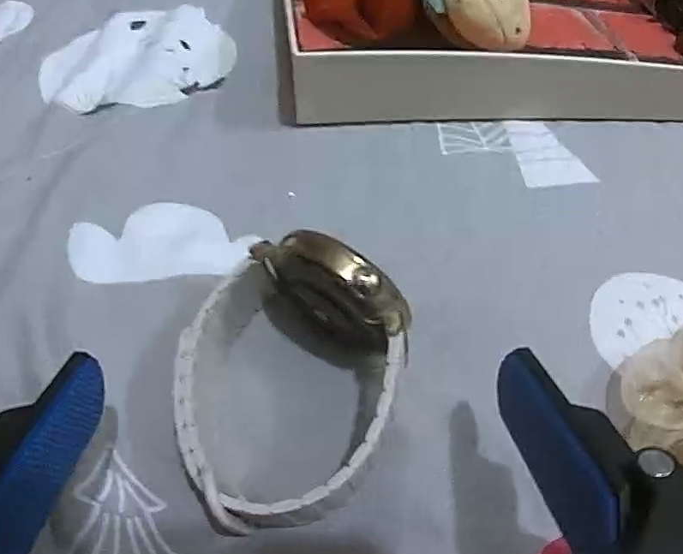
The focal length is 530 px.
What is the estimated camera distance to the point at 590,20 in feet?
0.97

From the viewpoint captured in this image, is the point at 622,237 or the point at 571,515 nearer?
the point at 571,515

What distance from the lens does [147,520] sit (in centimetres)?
12.1

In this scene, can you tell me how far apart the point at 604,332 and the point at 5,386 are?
191mm

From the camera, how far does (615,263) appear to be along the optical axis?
178 millimetres

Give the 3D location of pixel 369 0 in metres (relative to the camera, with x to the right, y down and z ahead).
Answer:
(0.016, -0.136, 0.237)

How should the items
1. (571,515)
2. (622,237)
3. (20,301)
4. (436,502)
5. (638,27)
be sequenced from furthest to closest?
(638,27)
(622,237)
(20,301)
(436,502)
(571,515)

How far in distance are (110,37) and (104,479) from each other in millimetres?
240

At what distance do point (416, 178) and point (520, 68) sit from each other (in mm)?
67

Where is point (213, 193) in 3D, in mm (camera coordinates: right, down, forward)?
(-47, -31, 191)

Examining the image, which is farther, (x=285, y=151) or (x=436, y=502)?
(x=285, y=151)

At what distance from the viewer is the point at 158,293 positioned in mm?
163

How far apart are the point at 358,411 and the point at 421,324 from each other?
0.114ft

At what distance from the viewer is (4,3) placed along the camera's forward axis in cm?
28.5

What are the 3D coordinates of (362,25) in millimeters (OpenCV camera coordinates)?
(12, -127, 247)

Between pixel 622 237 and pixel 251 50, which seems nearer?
pixel 622 237

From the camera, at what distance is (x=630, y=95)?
21.7 centimetres

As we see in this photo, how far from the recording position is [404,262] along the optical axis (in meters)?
0.18

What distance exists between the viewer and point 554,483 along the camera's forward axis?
3.45 inches

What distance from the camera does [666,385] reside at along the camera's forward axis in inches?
5.29

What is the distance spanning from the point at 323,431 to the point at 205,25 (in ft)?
0.76

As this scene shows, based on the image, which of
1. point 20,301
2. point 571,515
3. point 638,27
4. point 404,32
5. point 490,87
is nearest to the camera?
point 571,515

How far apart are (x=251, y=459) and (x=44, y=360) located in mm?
71
